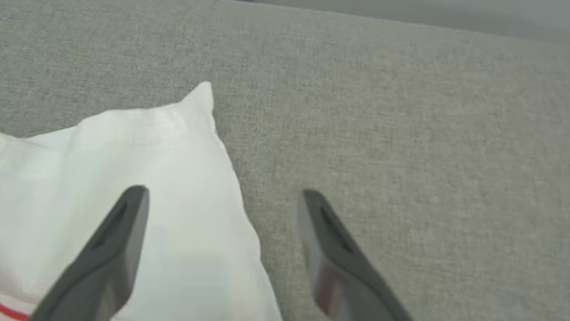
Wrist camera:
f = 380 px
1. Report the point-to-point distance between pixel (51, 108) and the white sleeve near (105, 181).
2.3 inches
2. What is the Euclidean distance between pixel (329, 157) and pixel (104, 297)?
5.4 inches
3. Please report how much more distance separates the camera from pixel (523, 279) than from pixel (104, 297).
4.3 inches
